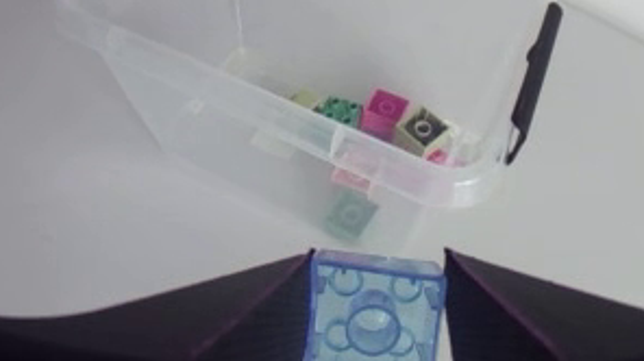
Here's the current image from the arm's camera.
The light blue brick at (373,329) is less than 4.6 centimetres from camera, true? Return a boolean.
false

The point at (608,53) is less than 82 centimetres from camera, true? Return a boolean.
true

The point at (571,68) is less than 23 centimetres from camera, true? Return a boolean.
false

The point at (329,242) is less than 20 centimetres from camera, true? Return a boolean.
false

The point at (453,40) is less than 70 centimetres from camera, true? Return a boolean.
true

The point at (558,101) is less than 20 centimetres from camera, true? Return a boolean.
false

